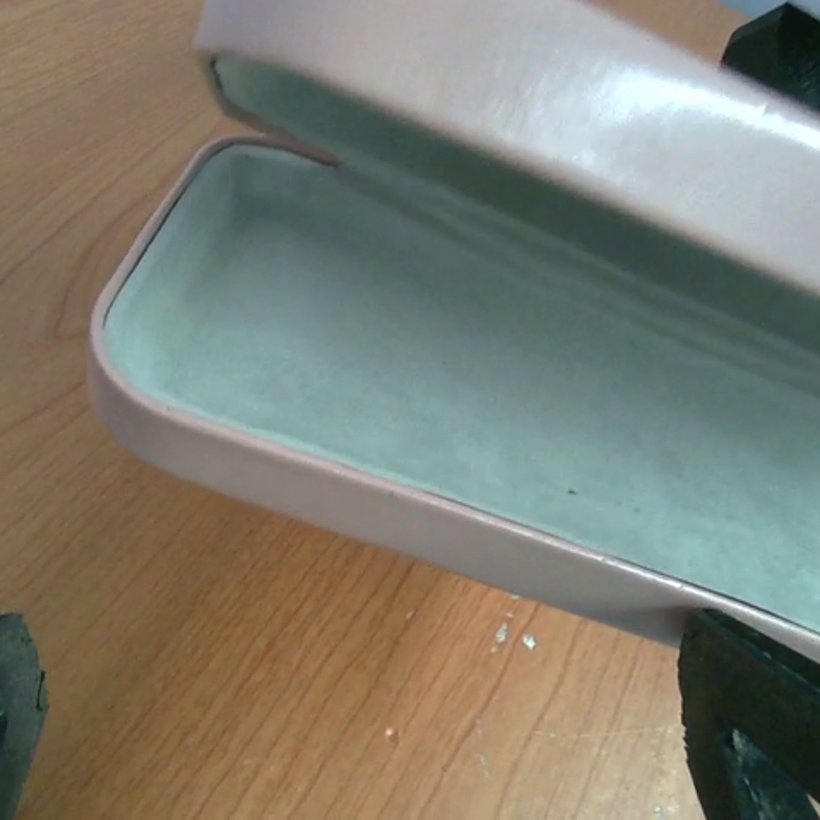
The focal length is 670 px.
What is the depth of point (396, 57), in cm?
6.1
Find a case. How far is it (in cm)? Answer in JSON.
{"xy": [533, 314], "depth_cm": 13.8}
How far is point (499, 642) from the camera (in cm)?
20.1
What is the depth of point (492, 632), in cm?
20.2
